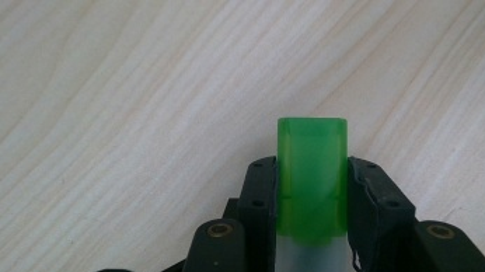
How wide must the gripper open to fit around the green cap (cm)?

2.0 cm

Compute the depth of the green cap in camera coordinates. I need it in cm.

9.3 cm

